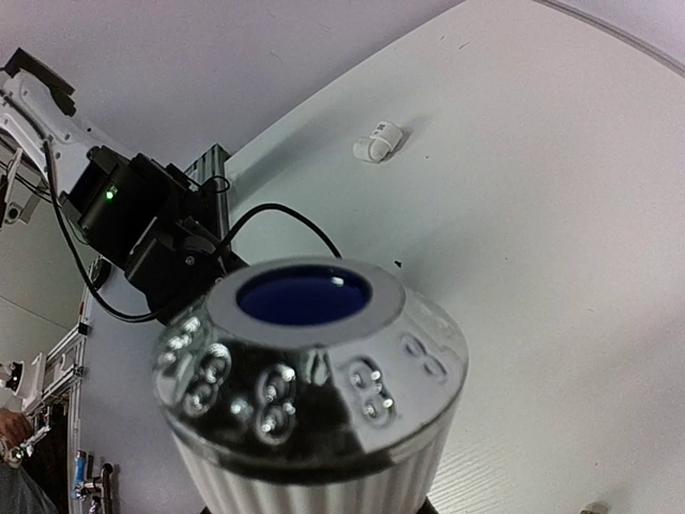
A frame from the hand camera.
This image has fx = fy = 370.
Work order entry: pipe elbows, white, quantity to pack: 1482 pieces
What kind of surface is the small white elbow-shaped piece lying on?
It is lying on a smooth, plain white tabletop.

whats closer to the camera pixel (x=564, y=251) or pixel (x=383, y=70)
Pixel (x=564, y=251).

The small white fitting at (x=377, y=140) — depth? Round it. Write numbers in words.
Forty-eight centimetres.

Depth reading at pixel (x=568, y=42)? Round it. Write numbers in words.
Forty-two centimetres.

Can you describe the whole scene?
A shiny silver object with a ribbed white lower part and a dark blue center on top fills the lower middle of the view, close to the camera. Behind it is a white table with a small white elbow-shaped fitting on it, and a black and white robotic arm with a cable stands at the left. At the lower left edge, part of a person's hand can be seen near some equipment.

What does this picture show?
It shows a close-up of a shiny silver and white object with a blue center, in front of a white table with a small white fitting and a robotic arm beside it.

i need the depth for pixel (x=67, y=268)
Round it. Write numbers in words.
One hundred thirty-three centimetres.

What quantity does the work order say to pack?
The work order says to pack 1482 pieces.

